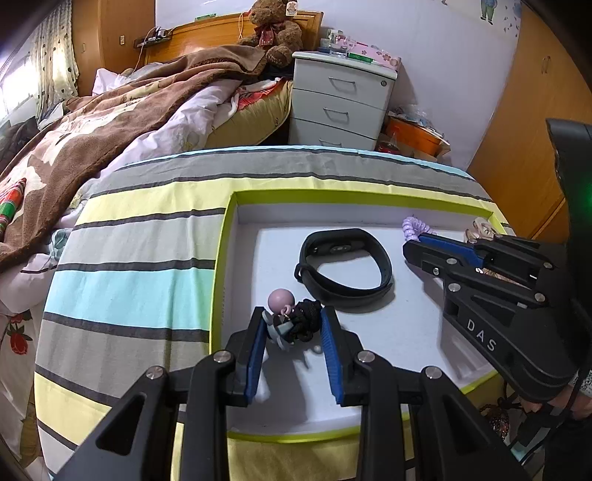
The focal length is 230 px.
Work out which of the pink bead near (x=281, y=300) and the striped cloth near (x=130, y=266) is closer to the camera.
pink bead

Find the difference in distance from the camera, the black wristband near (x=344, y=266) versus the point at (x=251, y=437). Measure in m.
0.089

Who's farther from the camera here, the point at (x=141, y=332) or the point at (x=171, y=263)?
point at (x=171, y=263)

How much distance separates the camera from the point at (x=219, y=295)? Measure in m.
0.115

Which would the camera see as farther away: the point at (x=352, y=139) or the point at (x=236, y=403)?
point at (x=352, y=139)

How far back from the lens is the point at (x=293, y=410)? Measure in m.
0.103

